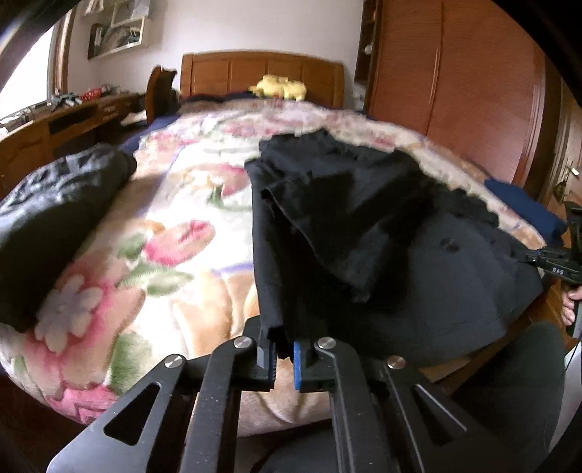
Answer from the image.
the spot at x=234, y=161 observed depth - 43.3 centimeters
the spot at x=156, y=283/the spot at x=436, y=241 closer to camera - the spot at x=156, y=283
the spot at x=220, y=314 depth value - 14.8 centimeters
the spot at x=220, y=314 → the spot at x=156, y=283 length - 6.9 centimeters
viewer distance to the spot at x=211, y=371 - 6.2 centimeters
